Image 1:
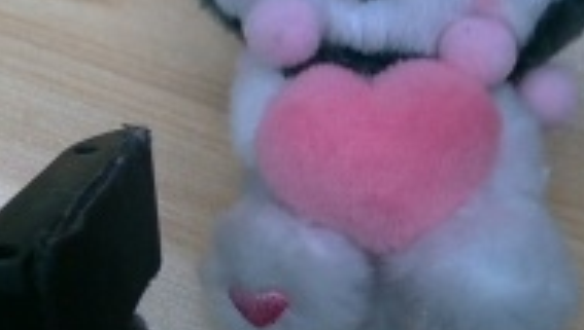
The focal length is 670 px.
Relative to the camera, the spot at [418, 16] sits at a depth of 9.7 centimetres.
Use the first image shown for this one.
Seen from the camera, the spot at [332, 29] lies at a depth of 9.9 centimetres.
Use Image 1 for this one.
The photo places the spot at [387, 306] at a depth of 10.1 centimetres.
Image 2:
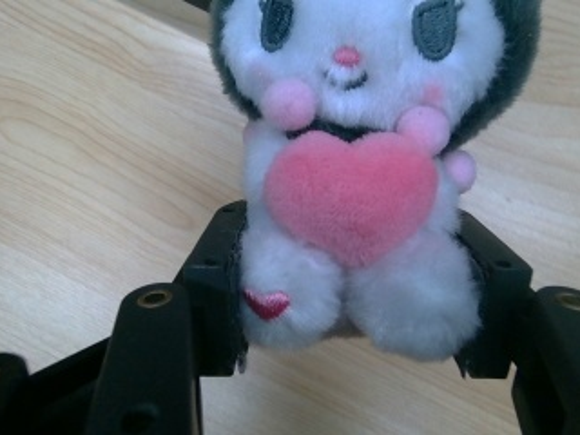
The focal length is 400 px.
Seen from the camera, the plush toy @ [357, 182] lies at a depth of 6.6 centimetres.
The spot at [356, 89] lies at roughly 7.2 centimetres from the camera.
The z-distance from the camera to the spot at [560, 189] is 17.5 centimetres.
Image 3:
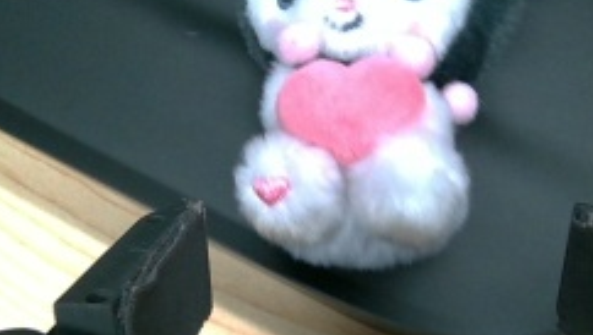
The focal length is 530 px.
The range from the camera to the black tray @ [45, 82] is 18.4 centimetres.
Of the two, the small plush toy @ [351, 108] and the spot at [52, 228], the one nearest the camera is the small plush toy @ [351, 108].
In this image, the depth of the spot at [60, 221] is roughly 16.7 centimetres.
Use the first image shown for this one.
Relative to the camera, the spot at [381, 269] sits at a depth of 9.9 centimetres.
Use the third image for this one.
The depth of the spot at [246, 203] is 11.6 centimetres.
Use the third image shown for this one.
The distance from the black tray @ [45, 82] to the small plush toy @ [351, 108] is 11.7 centimetres.
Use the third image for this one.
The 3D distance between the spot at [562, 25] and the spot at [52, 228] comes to 17.4 centimetres.
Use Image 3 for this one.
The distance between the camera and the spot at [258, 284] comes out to 15.4 centimetres.
